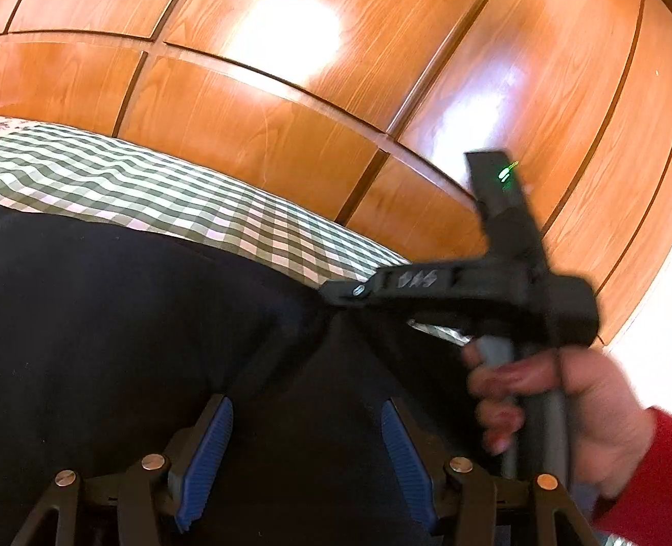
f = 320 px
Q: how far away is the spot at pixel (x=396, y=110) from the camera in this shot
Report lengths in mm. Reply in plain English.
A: Along the camera's viewing axis, the spot at pixel (x=396, y=110) is 435 millimetres out.
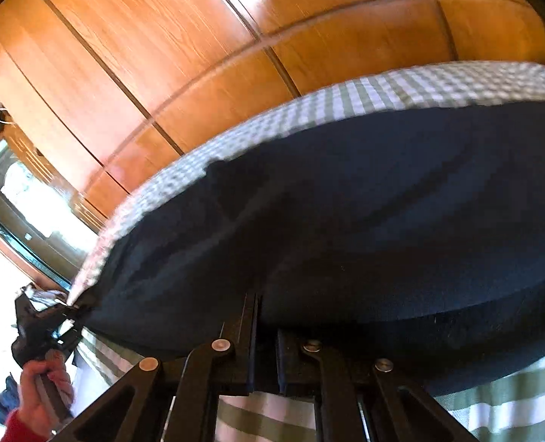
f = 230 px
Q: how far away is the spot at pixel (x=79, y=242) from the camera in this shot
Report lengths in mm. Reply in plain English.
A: Along the camera's viewing axis, the spot at pixel (x=79, y=242) is 2351 millimetres out.
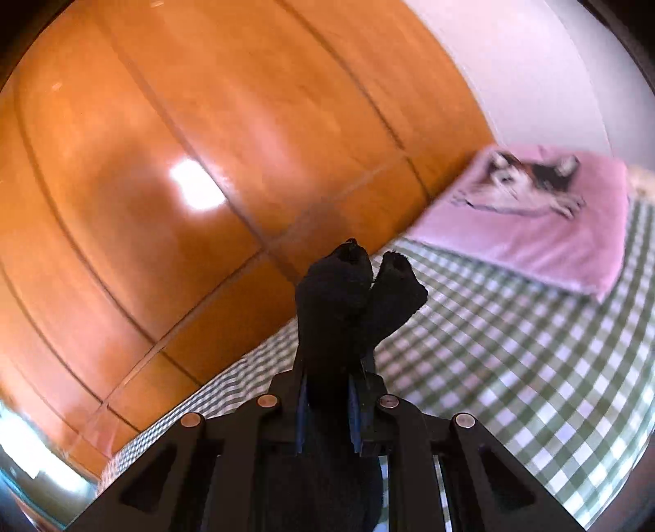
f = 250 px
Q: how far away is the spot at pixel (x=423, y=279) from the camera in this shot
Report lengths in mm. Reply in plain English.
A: Along the camera's viewing axis, the spot at pixel (x=423, y=279) is 393 millimetres out.
